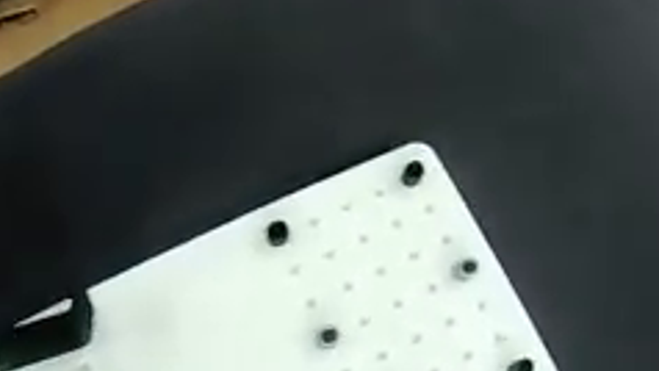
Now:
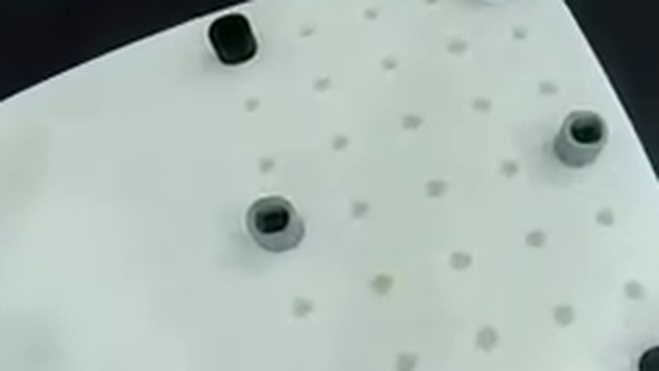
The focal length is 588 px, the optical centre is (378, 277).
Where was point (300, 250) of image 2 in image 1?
[339, 346]
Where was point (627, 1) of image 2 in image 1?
[484, 167]
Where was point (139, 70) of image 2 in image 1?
[218, 252]
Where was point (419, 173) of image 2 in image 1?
[389, 297]
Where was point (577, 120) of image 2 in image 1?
[462, 262]
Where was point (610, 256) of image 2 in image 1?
[486, 324]
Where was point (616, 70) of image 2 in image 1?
[480, 217]
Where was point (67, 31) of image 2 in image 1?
[147, 220]
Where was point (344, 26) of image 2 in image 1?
[333, 216]
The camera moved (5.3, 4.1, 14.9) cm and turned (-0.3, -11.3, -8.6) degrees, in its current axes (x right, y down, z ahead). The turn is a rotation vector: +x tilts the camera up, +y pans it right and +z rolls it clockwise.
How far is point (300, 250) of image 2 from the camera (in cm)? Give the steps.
Match in image 1: (339, 346)
Lens distortion: small
Corrected for the turn = (339, 346) rotated by (0.3, 11.3, 8.6) degrees = (445, 345)
Shift in x = 445 - 300 = 145 px
Pixels from centre = 445 - 378 = 67 px
Depth = (focal length * move right - pixels from centre * move ahead) / shift = (588 * 5.3 - 67 * 14.9) / 145 = (3116.4 - 998.3) / 145 = 2118.1 / 145 = 14.6 cm
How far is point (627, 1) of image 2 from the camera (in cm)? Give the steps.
Match in image 1: (484, 167)
Lens distortion: too large to triangulate
Depth by eye ≈ 16.8 cm
